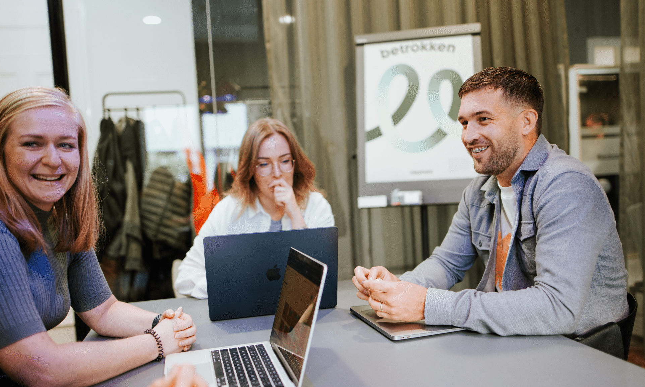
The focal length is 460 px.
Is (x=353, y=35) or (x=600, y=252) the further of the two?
(x=353, y=35)

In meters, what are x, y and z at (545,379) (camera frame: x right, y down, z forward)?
(0.43, 0.36, 0.86)

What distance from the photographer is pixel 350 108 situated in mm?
3019

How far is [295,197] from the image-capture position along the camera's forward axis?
2280 millimetres

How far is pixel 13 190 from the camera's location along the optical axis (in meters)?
1.09

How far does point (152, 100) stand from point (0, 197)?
2.39 meters

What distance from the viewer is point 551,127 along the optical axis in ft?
9.78

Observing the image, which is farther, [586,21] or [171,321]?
[586,21]

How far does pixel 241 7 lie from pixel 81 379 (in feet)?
9.24

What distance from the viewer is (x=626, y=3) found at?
2414mm

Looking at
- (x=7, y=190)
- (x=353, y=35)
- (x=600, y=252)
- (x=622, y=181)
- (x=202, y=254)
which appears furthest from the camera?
(x=353, y=35)

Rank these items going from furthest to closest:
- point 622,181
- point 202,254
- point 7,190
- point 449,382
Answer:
point 622,181 > point 202,254 > point 7,190 > point 449,382

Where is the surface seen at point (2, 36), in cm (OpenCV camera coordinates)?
(-206, -101, 313)

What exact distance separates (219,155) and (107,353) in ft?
7.64

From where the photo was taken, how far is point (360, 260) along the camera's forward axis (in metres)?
3.02

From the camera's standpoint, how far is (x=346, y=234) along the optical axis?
2987mm

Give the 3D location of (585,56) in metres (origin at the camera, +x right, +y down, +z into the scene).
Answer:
(1.90, -0.99, 3.30)

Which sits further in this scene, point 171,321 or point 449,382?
point 171,321

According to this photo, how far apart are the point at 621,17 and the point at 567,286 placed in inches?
79.2

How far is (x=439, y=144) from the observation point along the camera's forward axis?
8.70 ft

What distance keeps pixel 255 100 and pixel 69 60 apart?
1.26 meters

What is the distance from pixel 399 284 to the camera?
1.18 m

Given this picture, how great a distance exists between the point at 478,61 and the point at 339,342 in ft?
6.82
